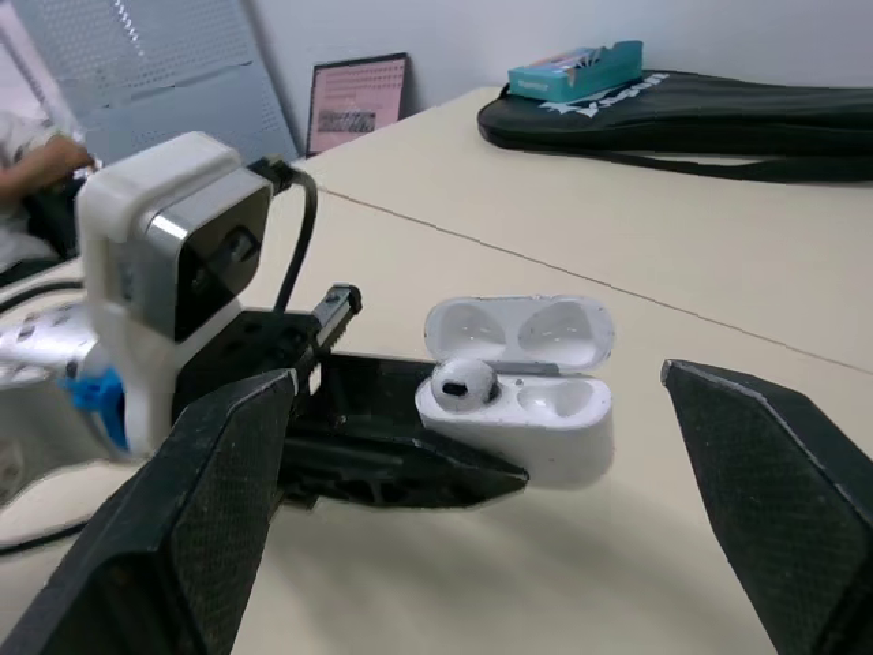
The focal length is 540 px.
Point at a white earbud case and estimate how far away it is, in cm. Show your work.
Pixel: (547, 422)
Endpoints: (514, 462), (516, 297)
Span in pixels = sqrt((516 - 514)^2 + (462 - 297)^2) = 165 px
Real span ≈ 4.2 cm
Distance = focal length * real span / span in pixels = 540 * 4.2 / 165 = 13.7 cm
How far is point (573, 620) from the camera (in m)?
0.19
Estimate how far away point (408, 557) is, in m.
0.22
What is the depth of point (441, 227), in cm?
50.5
